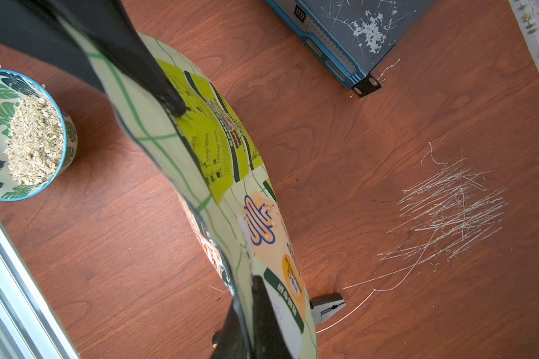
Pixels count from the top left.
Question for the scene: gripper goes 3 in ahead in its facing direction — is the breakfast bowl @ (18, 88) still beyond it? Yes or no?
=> yes
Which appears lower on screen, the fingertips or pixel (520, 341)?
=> In the frame, pixel (520, 341) appears lower than the fingertips.
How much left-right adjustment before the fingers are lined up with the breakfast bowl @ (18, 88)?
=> Roughly 25.2 cm to the left for the breakfast bowl @ (18, 88).
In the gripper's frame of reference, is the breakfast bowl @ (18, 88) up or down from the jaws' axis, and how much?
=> The gripper's vertical error to the breakfast bowl @ (18, 88), expressed in its own frame, is 6.3 cm up.
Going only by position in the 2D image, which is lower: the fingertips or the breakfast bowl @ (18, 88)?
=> The fingertips are lower in the 2D image.
